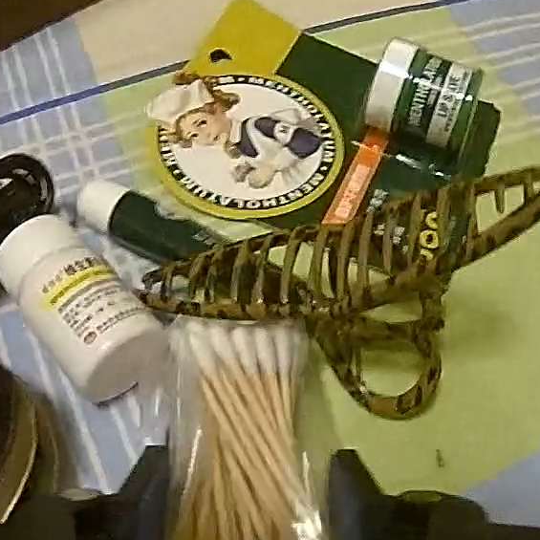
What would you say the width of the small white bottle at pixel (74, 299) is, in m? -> 0.026 m
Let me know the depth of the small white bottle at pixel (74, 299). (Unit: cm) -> 16.9 cm
